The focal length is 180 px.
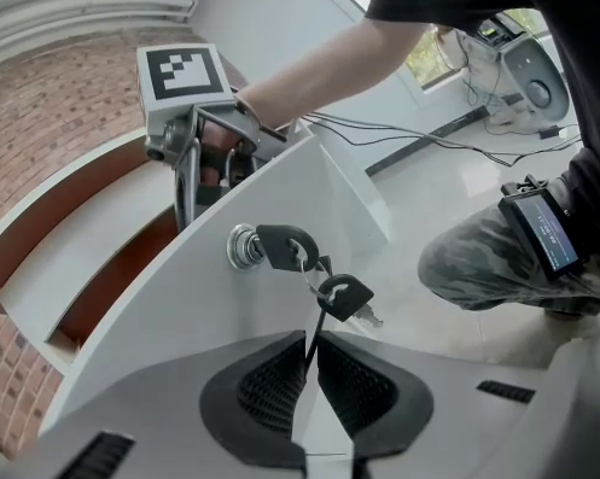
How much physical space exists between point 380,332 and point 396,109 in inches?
67.64

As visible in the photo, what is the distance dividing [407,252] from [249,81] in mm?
2098

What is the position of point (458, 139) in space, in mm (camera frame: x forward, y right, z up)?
(1029, 1221, 791)

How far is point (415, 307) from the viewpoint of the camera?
20.30 inches

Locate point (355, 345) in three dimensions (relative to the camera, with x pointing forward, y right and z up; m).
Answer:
(0.080, 0.027, -0.053)

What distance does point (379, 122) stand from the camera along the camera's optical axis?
4.585ft

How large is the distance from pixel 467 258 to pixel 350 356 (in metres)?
0.247

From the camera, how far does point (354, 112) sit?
1.429m

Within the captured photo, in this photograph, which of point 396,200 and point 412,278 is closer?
point 412,278

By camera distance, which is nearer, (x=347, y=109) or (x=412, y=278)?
(x=412, y=278)

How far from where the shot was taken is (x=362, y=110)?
54.60 inches

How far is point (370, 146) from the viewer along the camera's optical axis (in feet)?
5.129

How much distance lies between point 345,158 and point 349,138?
846 mm

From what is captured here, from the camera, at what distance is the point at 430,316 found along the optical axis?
45.7 centimetres

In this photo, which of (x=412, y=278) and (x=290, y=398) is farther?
(x=412, y=278)

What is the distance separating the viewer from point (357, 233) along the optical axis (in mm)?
867

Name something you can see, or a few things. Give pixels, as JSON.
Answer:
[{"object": "keys", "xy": [339, 295]}, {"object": "thin black cord", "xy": [313, 345]}, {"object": "lock", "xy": [246, 249]}]

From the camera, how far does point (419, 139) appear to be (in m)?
1.318
